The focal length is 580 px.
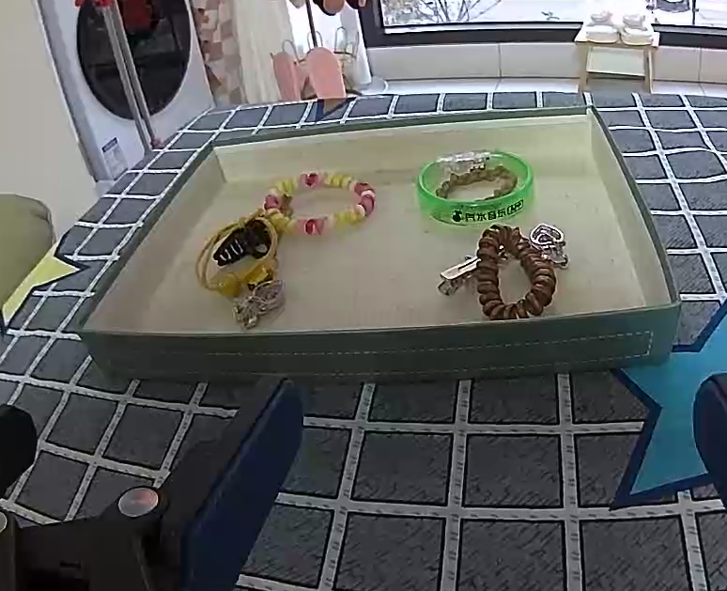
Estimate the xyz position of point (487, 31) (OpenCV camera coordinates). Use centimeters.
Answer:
(42.2, -95.0, 189.4)

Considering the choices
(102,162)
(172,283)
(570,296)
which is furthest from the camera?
(102,162)

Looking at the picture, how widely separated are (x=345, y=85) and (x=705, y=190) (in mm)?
1828

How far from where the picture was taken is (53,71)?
101.1cm

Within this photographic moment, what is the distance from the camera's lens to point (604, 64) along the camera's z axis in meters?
1.689

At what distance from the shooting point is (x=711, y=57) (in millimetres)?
1611

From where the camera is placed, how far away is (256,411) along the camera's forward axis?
0.097 meters

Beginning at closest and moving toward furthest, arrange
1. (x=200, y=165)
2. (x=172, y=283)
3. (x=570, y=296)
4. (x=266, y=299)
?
(x=570, y=296)
(x=266, y=299)
(x=172, y=283)
(x=200, y=165)

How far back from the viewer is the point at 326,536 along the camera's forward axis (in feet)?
0.678

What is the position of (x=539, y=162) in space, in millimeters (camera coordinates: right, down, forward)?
(120, -91, 376)

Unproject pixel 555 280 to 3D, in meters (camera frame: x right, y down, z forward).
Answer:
(0.090, -0.006, 0.261)

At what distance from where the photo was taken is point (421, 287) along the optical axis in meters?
0.300

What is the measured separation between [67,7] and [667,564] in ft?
5.352

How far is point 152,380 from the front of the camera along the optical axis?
0.946 ft

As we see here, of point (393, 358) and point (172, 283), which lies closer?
point (393, 358)

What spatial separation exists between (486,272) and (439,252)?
0.152ft

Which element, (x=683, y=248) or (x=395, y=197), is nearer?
(x=683, y=248)

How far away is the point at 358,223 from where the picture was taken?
14.00 inches

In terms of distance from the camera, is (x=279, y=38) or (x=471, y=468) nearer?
(x=471, y=468)

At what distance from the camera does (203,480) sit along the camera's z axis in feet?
0.265

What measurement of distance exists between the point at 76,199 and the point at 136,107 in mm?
296

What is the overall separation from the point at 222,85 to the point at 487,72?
38.23 inches

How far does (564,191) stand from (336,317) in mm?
167
